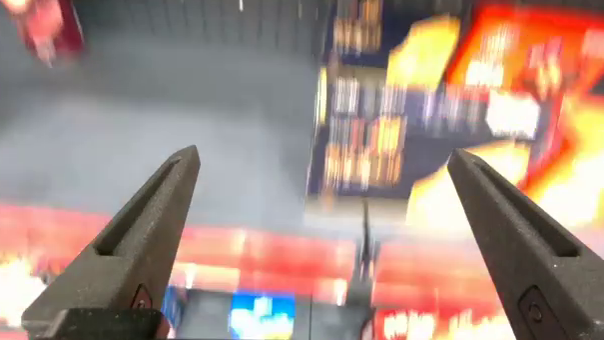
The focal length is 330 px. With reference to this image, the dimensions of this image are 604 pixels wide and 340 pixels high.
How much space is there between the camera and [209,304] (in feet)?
2.032

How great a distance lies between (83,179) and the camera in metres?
0.287

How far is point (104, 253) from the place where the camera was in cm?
7.8

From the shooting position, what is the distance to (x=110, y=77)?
391 millimetres

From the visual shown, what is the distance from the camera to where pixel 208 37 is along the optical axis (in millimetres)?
455

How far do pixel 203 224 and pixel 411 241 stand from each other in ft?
0.578

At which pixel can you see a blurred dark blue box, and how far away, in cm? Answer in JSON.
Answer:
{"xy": [385, 138], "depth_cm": 24.9}

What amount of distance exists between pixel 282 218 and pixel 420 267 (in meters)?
0.126

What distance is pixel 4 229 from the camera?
260 millimetres

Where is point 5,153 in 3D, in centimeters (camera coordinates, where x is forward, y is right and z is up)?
(29.8, -27.2, 1.5)

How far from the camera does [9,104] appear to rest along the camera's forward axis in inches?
13.45

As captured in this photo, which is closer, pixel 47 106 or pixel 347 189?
pixel 347 189

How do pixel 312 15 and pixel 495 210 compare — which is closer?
pixel 495 210

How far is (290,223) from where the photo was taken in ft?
0.919

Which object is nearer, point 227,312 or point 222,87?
point 222,87

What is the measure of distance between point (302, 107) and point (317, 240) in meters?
0.175

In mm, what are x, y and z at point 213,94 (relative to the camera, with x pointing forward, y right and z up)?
(388, -106, 90)
